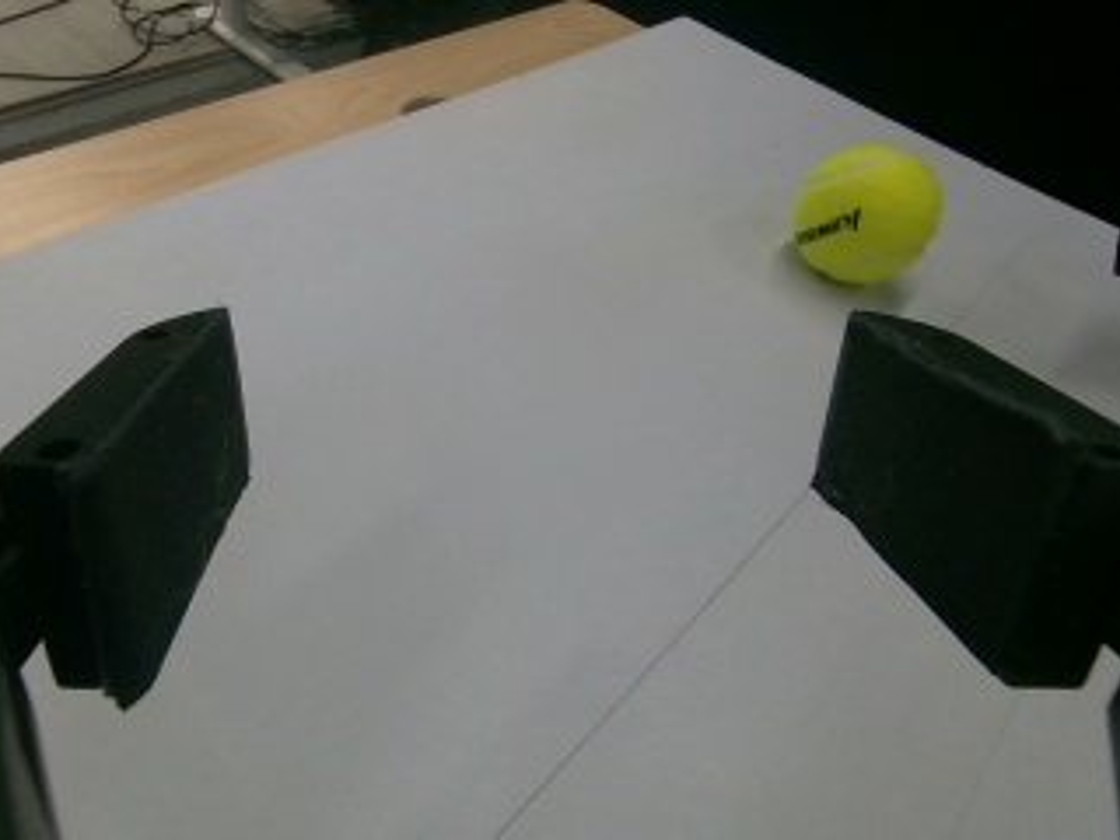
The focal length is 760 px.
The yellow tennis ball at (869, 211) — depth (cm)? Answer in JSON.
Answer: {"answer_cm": 34.9}
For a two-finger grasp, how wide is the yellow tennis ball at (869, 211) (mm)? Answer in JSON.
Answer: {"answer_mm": 63}
